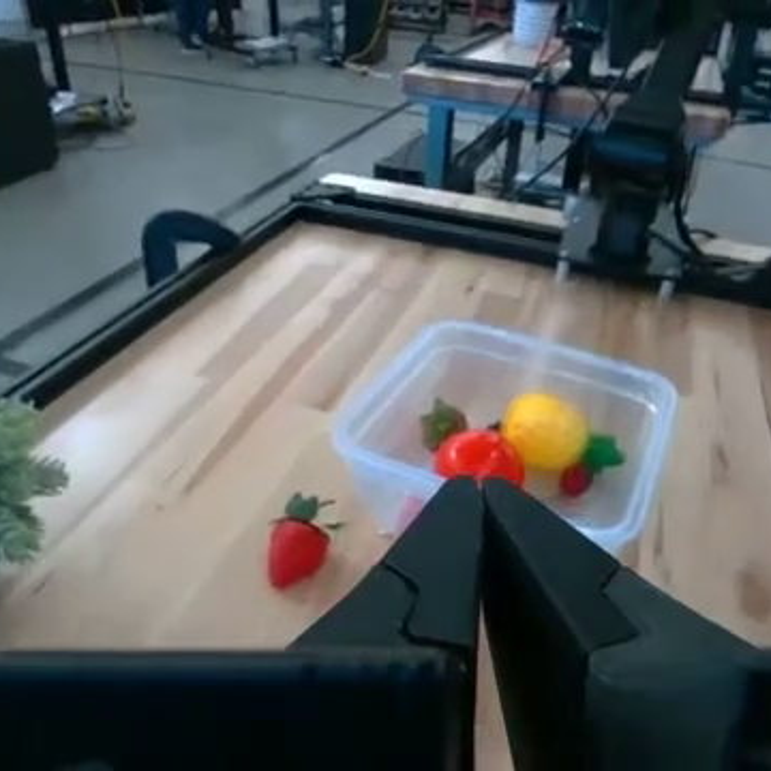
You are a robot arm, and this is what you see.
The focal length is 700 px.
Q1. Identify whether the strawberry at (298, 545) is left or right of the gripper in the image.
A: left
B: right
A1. A

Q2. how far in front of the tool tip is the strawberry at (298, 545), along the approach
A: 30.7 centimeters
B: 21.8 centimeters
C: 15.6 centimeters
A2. B

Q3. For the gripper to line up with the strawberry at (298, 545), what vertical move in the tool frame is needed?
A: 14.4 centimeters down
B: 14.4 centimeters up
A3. A

